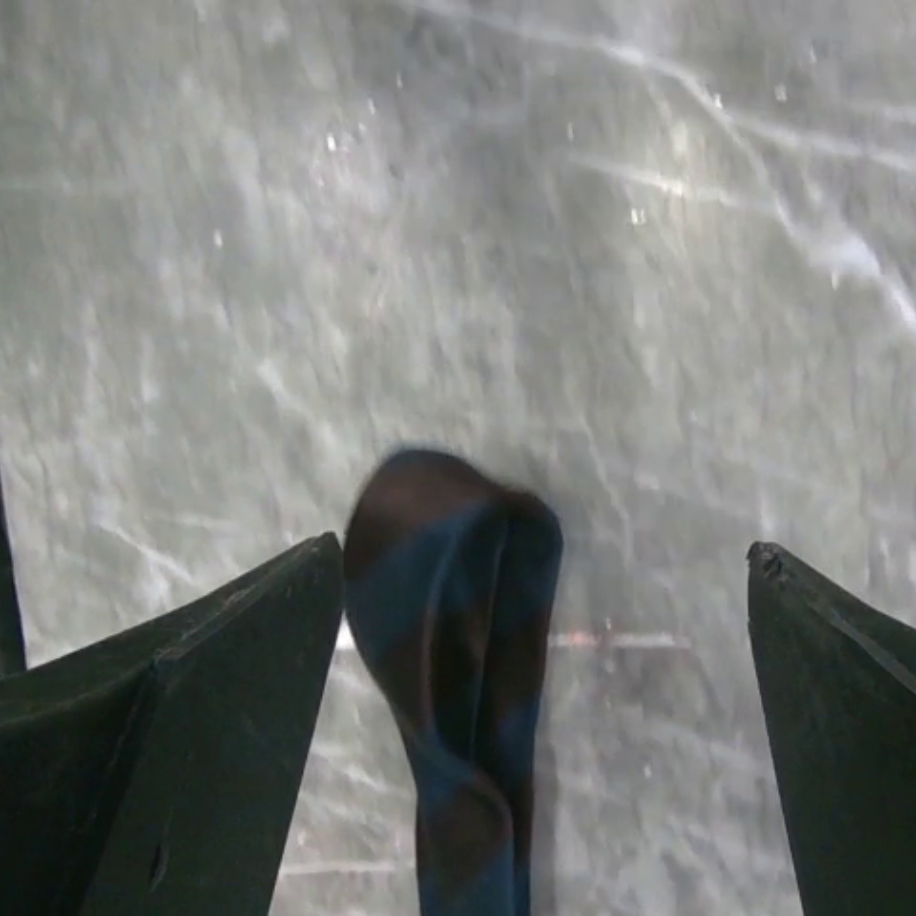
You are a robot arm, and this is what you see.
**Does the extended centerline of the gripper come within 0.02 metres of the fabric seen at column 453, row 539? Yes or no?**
no

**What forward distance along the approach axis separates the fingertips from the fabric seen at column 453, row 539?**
3 centimetres

